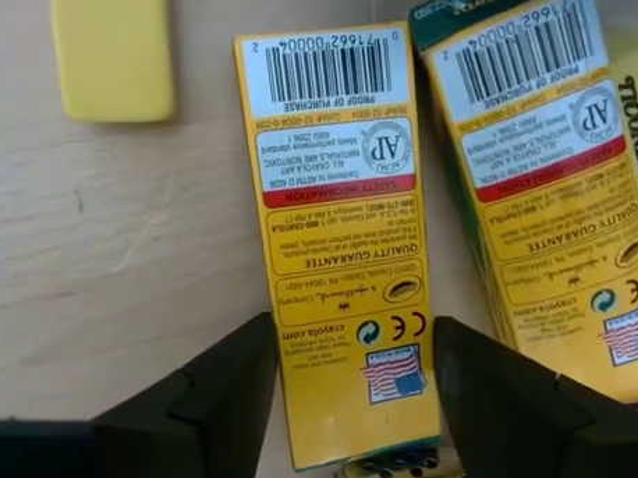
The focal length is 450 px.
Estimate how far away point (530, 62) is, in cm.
8.7
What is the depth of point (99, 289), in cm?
10.2
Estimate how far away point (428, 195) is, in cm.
10.9
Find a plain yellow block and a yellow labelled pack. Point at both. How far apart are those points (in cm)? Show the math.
Plain yellow block: pixel (112, 59), depth: about 8.7 cm
Yellow labelled pack: pixel (340, 239), depth: about 9.2 cm
Offset across the image: about 5.7 cm
Depth offset = 9.2 - 8.7 = 0.5 cm
Distance = sqrt(offset across the image^2 + depth offset^2) = sqrt(5.7^2 + 0.5^2) = 5.7 cm
